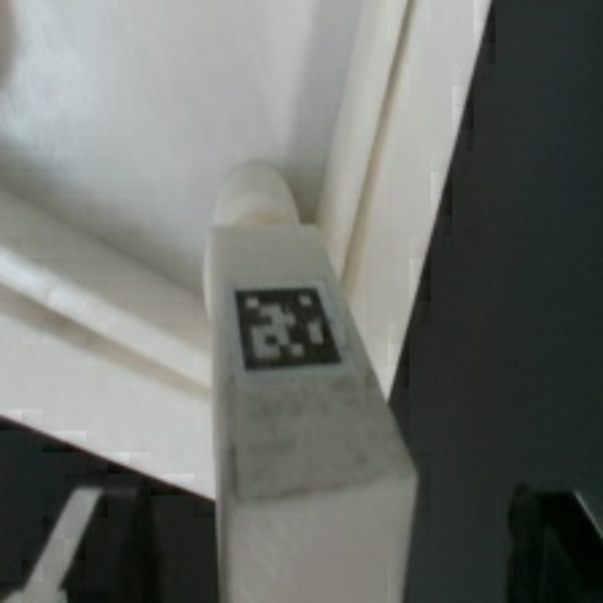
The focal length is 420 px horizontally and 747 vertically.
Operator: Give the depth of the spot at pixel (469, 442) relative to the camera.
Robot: The depth of the spot at pixel (469, 442) is 185 mm.
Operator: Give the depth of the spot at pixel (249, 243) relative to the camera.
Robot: The depth of the spot at pixel (249, 243) is 109 mm.
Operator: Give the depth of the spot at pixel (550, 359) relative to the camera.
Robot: The depth of the spot at pixel (550, 359) is 181 mm.
